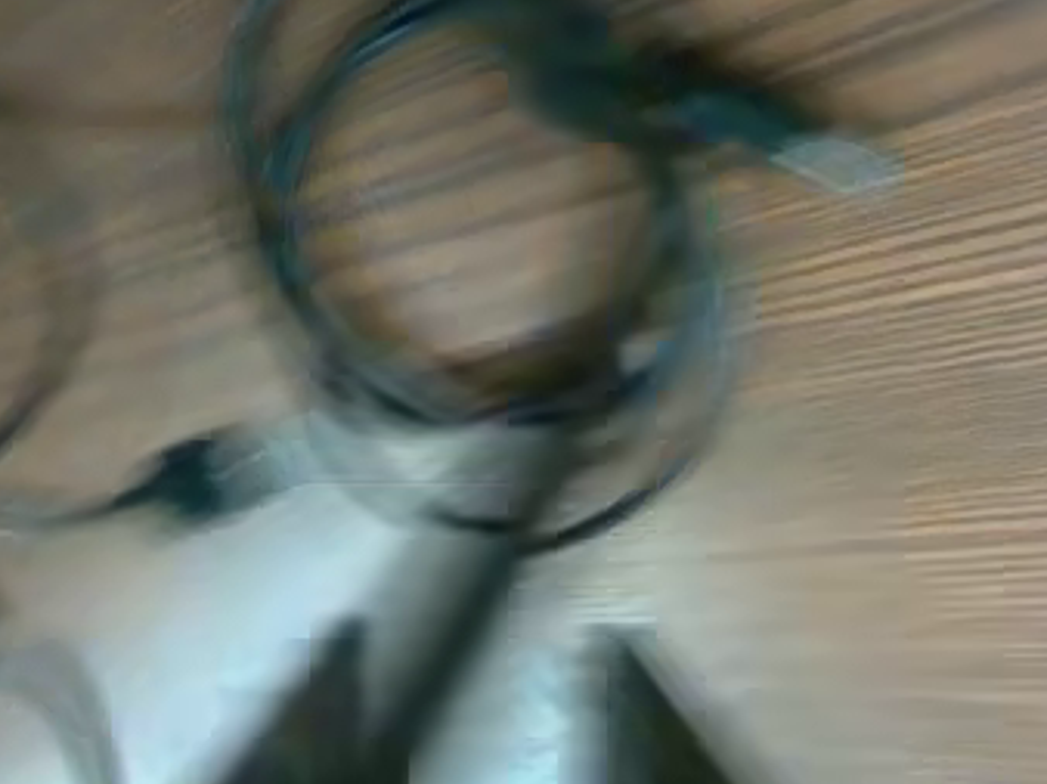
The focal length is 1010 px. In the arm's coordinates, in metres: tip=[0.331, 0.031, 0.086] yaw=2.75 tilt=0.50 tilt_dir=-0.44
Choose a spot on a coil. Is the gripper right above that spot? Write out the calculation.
Coil: pixel (481, 212)
Going straight down, the gripper lands at: (772, 315)
Offset right in the image ≈ -0.057 m
Offset up in the image ≈ 0.010 m
Image right, in the arm's axes = (cos(yaw), sin(yaw)) = (cos(2.75), sin(2.75)) = (-0.924, 0.382)
Image up, in the arm's axes = (-sin(yaw), cos(yaw)) = (-0.382, -0.924)
Move = offset right × image right + offset up × image up = -0.057 × (-0.924, 0.382) + 0.010 × (-0.382, -0.924) = (0.049, -0.031) m
Goal = tip + move = (0.331, 0.031) + (0.049, -0.031) = (0.380, 0.000) m
Length of the move = √(0.049² + (-0.031)²) = 0.058 m
Lined up (within 0.02 m)? 0.058 ≥ 0.02, so no
